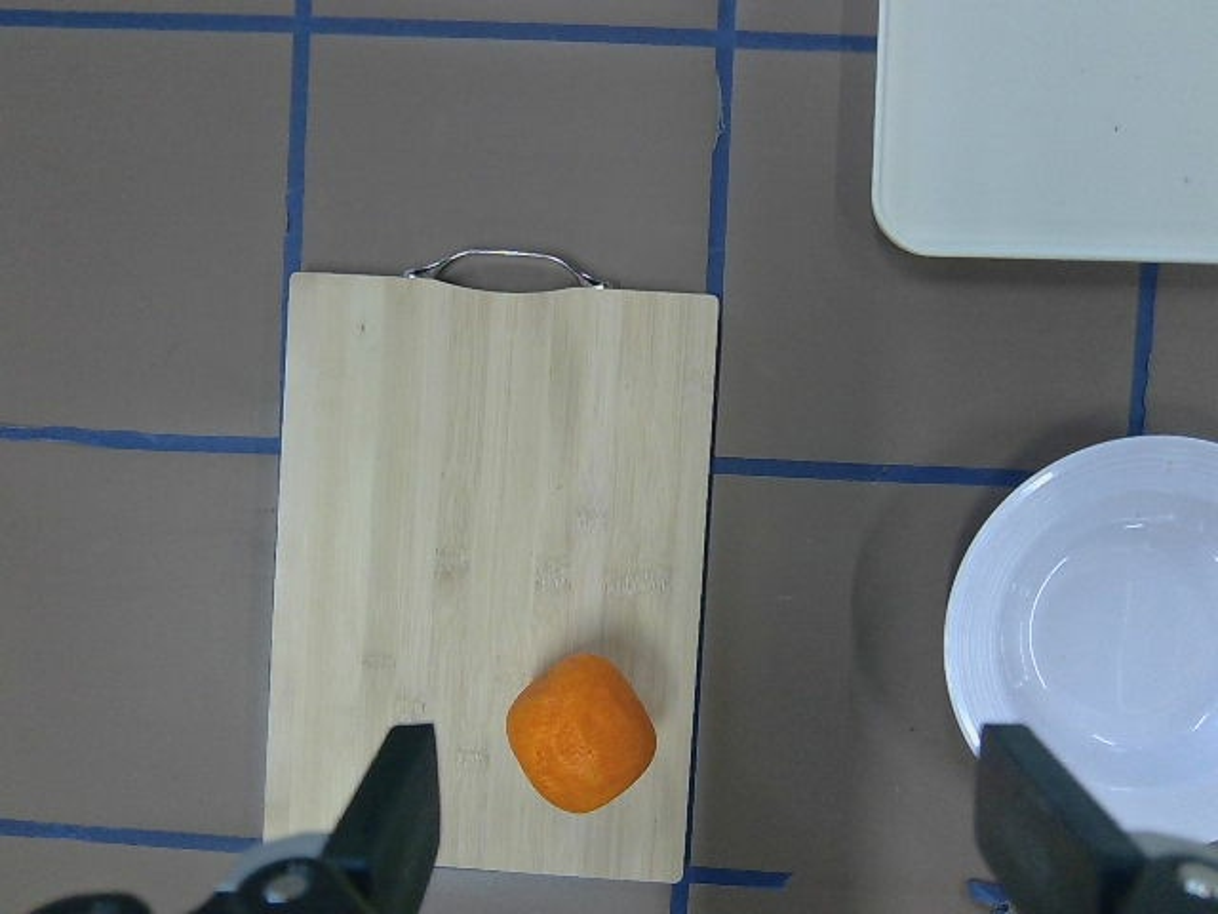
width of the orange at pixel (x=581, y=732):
6.6cm
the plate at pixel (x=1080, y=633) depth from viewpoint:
49.3cm
